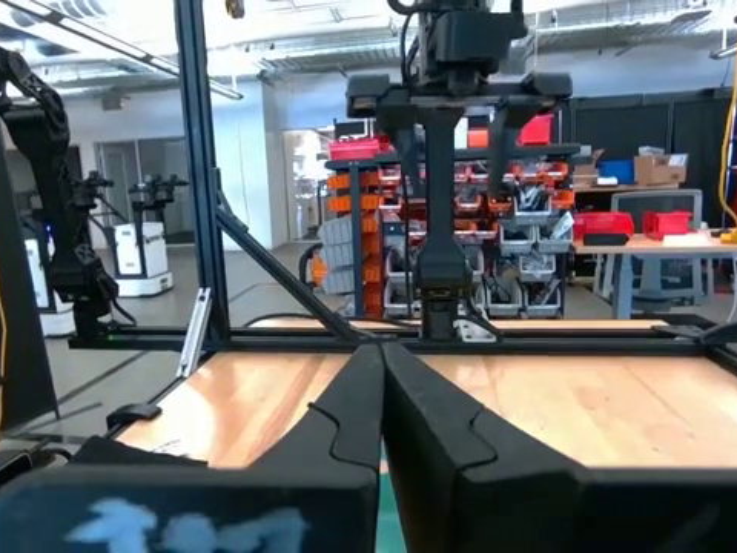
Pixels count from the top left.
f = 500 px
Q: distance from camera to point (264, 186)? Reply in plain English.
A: Point (264, 186) sits 482.3 centimetres from the camera.
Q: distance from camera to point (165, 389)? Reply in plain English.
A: Point (165, 389) sits 65.5 centimetres from the camera.
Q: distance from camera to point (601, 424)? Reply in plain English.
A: Point (601, 424) sits 54.0 centimetres from the camera.
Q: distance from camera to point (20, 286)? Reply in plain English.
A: Point (20, 286) sits 233.4 centimetres from the camera.
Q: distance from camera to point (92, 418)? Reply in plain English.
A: Point (92, 418) sits 242.0 centimetres from the camera.
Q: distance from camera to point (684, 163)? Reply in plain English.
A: Point (684, 163) sits 352.1 centimetres from the camera.
